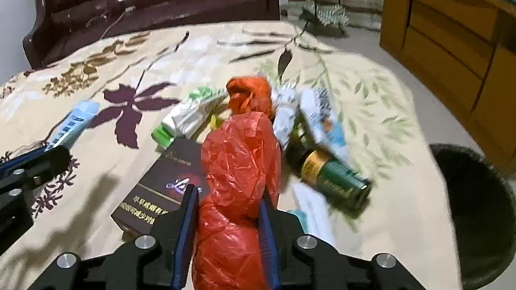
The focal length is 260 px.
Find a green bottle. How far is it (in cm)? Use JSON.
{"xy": [334, 179], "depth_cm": 16.7}
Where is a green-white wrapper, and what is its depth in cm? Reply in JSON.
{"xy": [185, 117], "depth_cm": 23.4}
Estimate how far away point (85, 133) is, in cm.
27.1
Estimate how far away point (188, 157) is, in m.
0.20
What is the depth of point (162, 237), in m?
0.08
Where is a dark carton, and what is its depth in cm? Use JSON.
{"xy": [168, 190], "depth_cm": 17.4}
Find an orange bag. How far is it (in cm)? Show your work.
Pixel: (249, 94)
Edge pixels: (229, 97), (270, 97)
Apparent size = 270 - 229 = 41 px
Physical size ≈ 3.6 cm
Depth = focal length * physical size / apparent size = 260 * 3.6 / 41 = 22.8 cm
